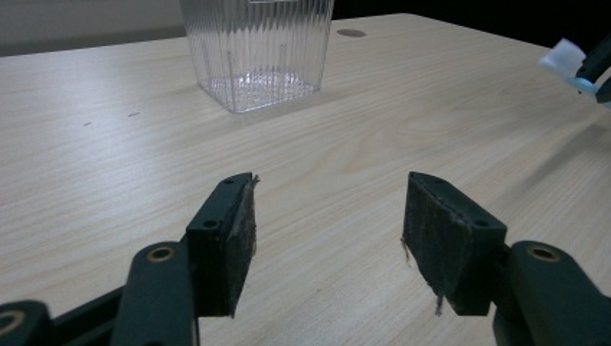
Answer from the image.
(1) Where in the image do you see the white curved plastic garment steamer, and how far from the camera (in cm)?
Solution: Not in the image.
